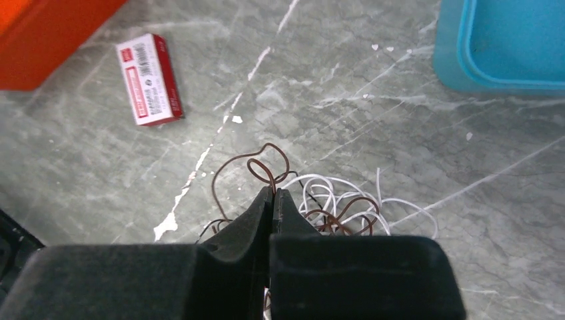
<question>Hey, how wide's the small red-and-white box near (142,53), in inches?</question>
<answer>1.6 in</answer>
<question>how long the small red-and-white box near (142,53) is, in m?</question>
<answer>0.071 m</answer>
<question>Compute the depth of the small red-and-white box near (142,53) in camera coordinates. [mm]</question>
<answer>236 mm</answer>
